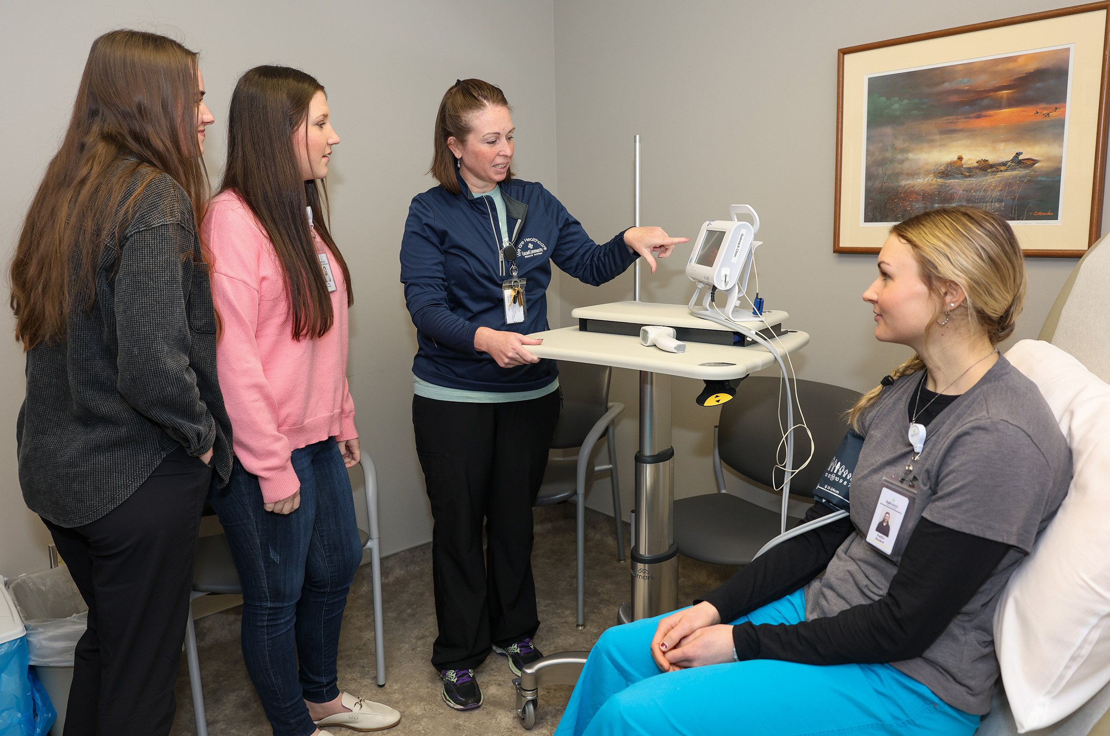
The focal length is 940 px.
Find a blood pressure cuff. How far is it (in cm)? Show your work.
Pixel: (839, 473)
Endpoints: (828, 506), (855, 431)
Size in the image = √((855 - 828)² + (506 - 431)²) = 80 px
Real size ≈ 14.6 cm
Distance = focal length · real size / size in the image = 940 · 14.6 / 80 = 171.6 cm
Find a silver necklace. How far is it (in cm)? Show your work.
Pixel: (919, 429)
Endpoints: (908, 437), (996, 348)
Size in the image = √((996 - 908)² + (437 - 348)²) = 125 px
Real size ≈ 20.2 cm
Distance = focal length · real size / size in the image = 940 · 20.2 / 125 = 151.9 cm
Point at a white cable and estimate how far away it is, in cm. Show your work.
Pixel: (789, 404)
Endpoints: (714, 302), (785, 531)
Size in the image = √((785 - 714)² + (531 - 302)²) = 240 px
Real size ≈ 51.7 cm
Distance = focal length · real size / size in the image = 940 · 51.7 / 240 = 202.5 cm
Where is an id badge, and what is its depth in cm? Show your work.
Pixel: (891, 514)
Endpoints: (879, 551), (900, 481)
Size in the image = √((900 - 879)² + (551 - 481)²) = 73 px
Real size ≈ 11.8 cm
Distance = focal length · real size / size in the image = 940 · 11.8 / 73 = 151.9 cm
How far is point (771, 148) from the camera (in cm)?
264.8
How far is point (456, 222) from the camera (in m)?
2.294
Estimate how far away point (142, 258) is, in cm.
161.9
